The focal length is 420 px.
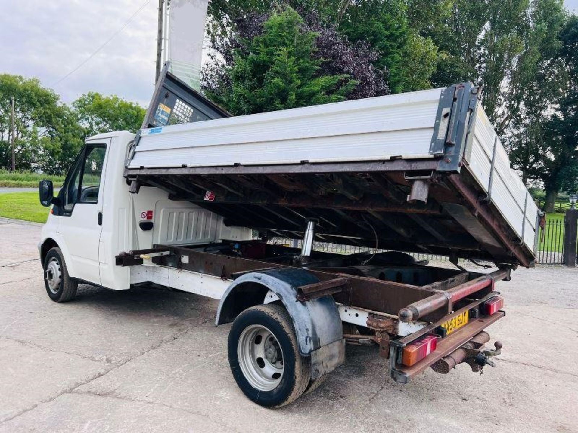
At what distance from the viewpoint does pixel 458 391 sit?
380 cm

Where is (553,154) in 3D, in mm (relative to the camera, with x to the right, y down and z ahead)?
(17573, -4126, 27984)

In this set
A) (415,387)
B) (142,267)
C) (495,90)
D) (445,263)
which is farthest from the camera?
(495,90)

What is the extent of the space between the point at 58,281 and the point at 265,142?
423 centimetres

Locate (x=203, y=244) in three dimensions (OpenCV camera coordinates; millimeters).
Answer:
(-1198, 395, 5918)

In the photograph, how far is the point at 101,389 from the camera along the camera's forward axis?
3570mm

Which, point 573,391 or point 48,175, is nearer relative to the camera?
point 573,391

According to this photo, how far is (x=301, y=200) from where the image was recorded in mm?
4113

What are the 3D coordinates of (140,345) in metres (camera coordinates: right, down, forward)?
(-1.63, 1.41, 4.62)

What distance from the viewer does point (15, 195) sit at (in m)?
26.4

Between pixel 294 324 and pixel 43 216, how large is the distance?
664 inches

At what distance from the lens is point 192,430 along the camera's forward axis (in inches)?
119

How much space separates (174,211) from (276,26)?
774 centimetres

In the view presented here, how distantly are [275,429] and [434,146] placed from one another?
2.27 metres

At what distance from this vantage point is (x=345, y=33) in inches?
607

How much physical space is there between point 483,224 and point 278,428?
7.32 ft

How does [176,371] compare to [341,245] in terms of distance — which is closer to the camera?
[176,371]

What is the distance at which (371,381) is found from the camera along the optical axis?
3.96 metres

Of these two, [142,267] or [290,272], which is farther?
[142,267]

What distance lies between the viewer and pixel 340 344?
11.0 ft

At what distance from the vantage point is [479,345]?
347 cm

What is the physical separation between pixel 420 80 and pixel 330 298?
14865mm

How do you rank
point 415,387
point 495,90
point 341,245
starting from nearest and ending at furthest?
1. point 415,387
2. point 341,245
3. point 495,90
